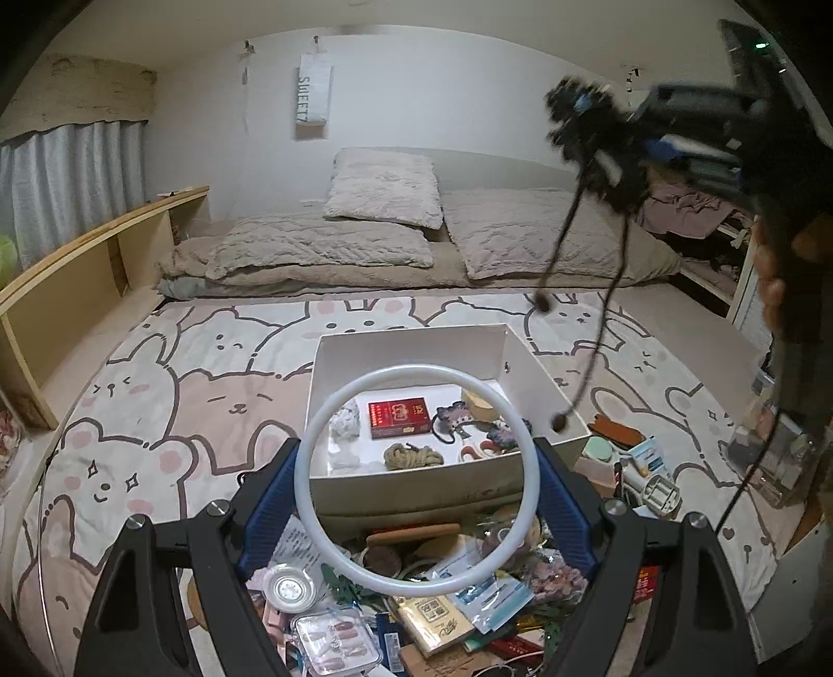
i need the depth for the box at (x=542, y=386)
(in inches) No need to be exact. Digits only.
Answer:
17
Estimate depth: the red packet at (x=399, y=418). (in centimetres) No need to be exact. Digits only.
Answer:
46
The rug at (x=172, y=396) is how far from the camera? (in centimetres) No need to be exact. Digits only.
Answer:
47
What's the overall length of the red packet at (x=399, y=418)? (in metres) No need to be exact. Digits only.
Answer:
0.09
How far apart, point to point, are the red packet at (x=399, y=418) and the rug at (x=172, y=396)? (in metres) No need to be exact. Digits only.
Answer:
0.43
